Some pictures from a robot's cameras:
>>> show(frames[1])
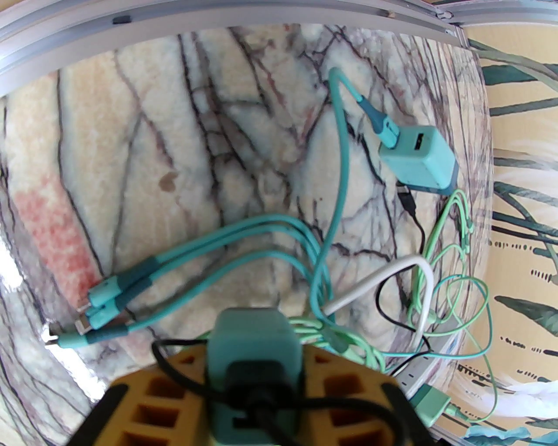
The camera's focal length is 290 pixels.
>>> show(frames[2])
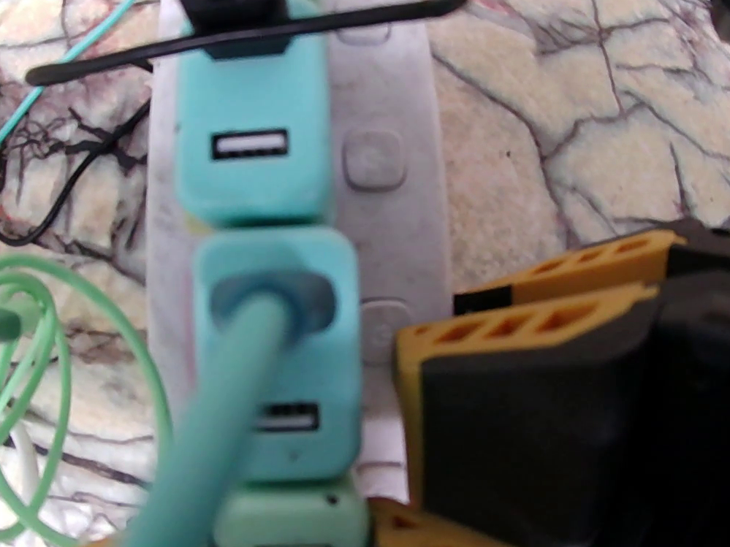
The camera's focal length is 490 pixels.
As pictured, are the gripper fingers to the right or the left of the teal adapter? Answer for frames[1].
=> left
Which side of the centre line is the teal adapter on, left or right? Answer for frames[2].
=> left
